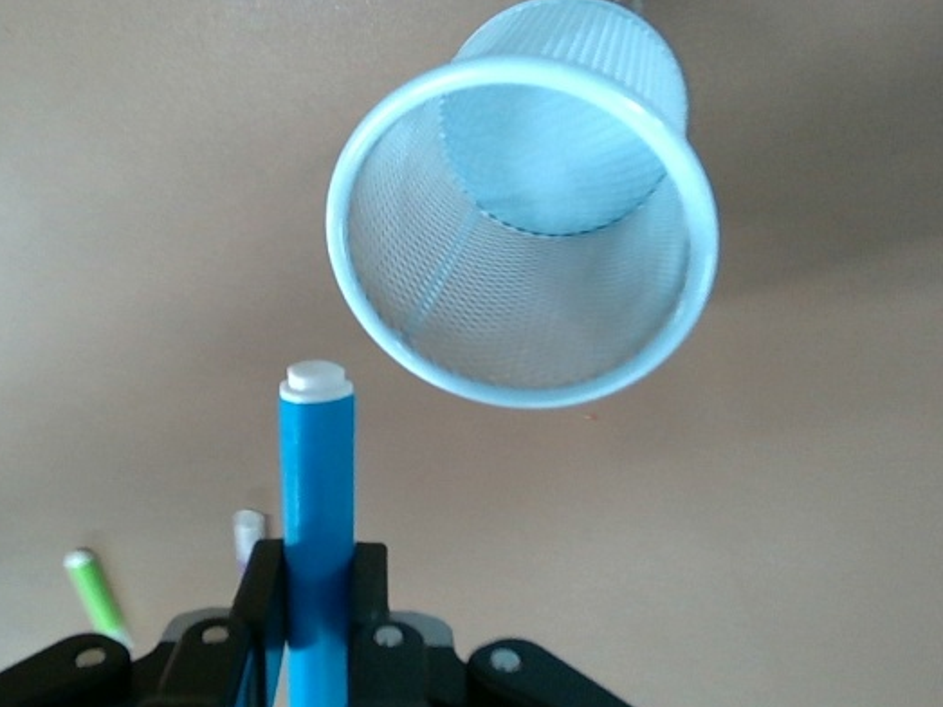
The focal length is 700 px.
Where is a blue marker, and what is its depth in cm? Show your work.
Position in the image: (316, 399)
Opposite edges: (287, 560), (350, 560)
Size in the image = 350 - 287 = 63 px
Physical size: about 1.3 cm
Distance = focal length * physical size / size in the image = 700 * 1.3 / 63 = 14.4 cm
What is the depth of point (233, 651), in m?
0.11
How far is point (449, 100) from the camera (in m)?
0.24
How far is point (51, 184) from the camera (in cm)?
33.6
